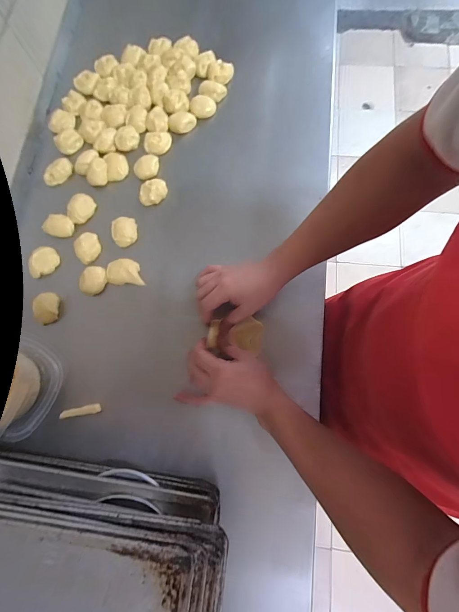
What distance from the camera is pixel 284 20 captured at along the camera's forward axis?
2.240 ft

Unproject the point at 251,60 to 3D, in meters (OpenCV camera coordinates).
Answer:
(0.049, -0.548, 0.655)

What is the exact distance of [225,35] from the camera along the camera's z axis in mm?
690

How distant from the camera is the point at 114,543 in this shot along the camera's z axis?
0.286 m

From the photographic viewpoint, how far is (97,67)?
66.2cm

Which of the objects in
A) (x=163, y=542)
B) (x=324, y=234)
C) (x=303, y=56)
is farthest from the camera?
(x=303, y=56)

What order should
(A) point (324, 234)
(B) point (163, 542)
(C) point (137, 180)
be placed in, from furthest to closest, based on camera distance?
(C) point (137, 180) → (A) point (324, 234) → (B) point (163, 542)

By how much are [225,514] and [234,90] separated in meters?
0.808

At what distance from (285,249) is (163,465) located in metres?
0.384

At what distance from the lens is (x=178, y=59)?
0.640 meters

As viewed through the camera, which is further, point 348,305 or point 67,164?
point 67,164

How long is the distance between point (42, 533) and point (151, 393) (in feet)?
0.749

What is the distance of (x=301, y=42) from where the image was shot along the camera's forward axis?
0.665 meters

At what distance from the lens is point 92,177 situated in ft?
1.916

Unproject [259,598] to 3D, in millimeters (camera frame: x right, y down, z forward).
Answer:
(43, 418, 419)

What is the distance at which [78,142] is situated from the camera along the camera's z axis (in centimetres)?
62.2

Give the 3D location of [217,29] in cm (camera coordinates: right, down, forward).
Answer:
(-2.8, -65.7, 69.5)

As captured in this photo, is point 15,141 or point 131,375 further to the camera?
point 15,141

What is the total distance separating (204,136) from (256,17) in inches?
13.68

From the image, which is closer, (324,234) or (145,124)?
(324,234)

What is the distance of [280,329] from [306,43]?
65.9cm

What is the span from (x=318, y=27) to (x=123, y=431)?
3.105 feet

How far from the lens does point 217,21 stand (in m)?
0.696
